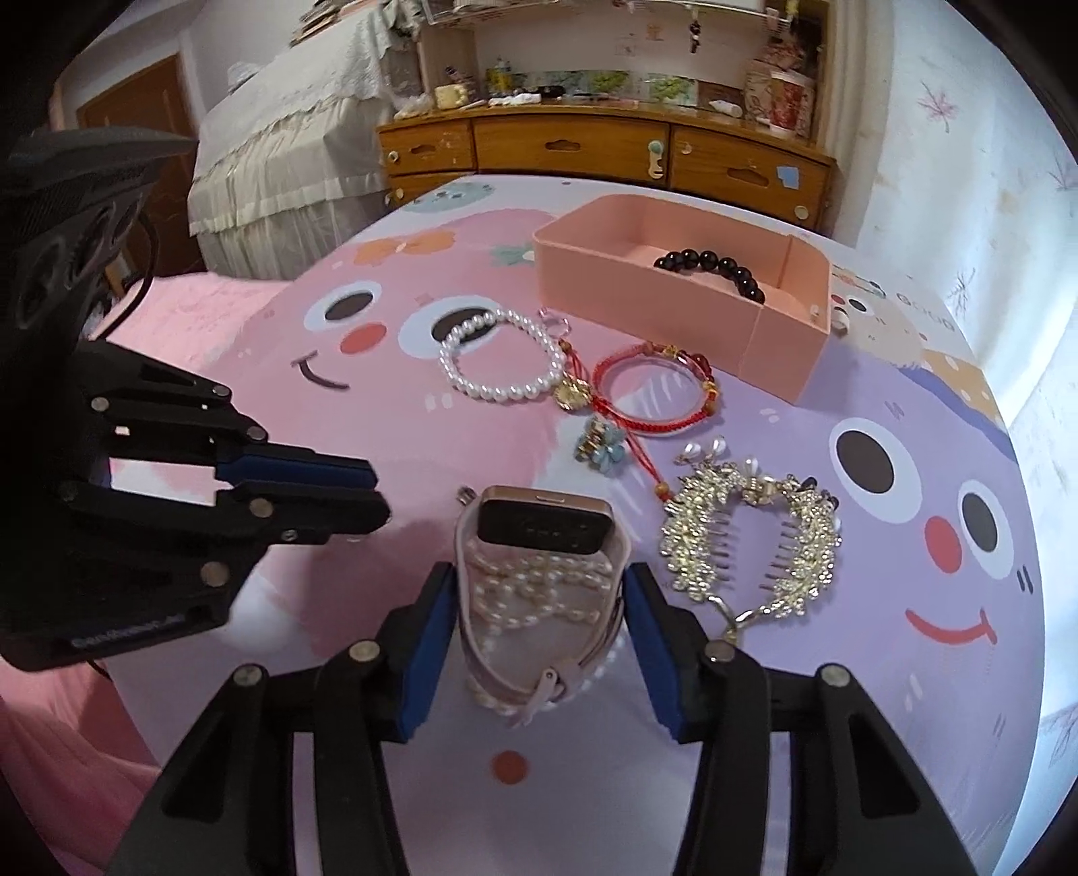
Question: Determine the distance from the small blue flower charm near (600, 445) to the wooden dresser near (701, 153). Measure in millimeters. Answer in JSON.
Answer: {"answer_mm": 834}

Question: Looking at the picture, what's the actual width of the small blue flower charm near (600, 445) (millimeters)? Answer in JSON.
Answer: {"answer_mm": 20}

